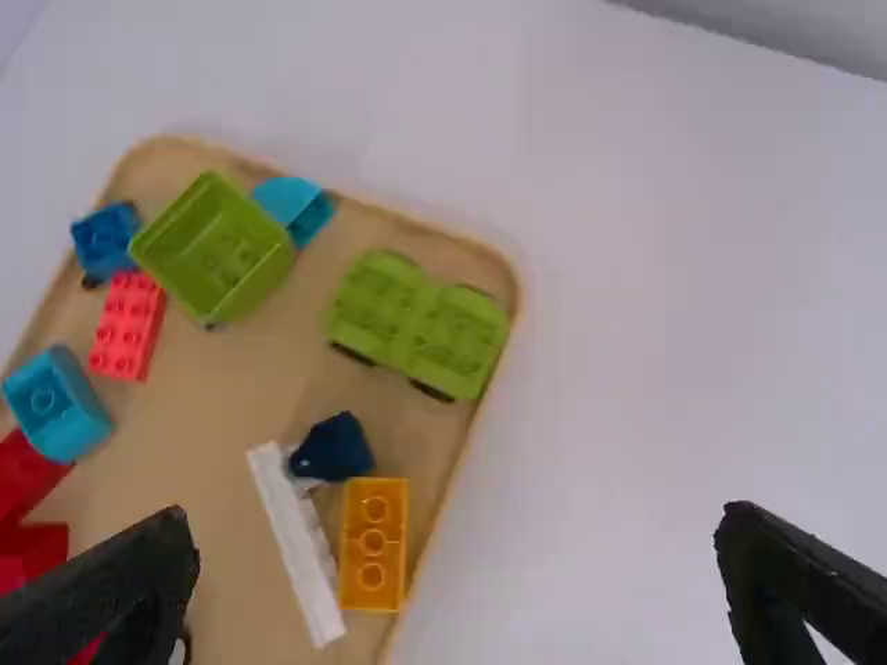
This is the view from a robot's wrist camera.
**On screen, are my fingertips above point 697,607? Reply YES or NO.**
YES.

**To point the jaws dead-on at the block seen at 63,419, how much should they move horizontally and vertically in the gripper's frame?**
21.8 centimeters to the left, then 9.8 centimeters down.

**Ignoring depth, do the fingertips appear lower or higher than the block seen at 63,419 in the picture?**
Lower.

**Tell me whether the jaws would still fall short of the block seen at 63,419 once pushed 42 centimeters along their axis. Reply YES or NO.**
NO.

